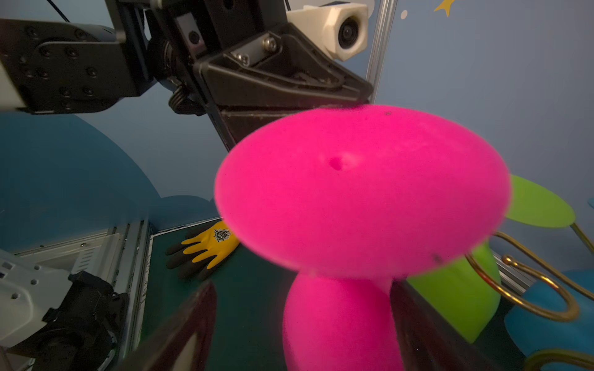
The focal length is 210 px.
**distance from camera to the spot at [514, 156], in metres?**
0.438 metres

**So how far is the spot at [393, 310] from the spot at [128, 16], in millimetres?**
238 millimetres

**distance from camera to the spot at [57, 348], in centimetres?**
26.7 centimetres

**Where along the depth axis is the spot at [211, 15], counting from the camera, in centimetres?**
11.2 centimetres

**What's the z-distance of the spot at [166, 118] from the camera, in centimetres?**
53.0 centimetres

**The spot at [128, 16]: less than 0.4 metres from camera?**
yes

